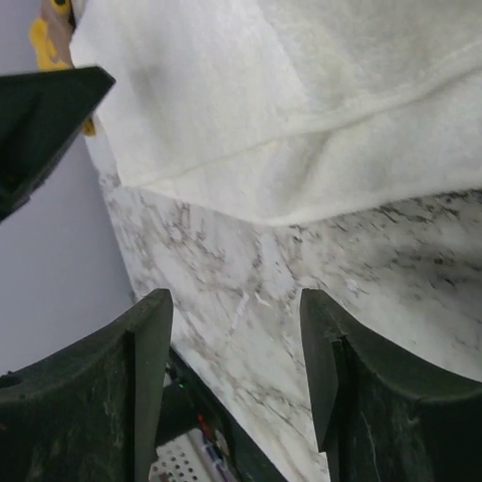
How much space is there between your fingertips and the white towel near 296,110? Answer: Something like 3.1 in.
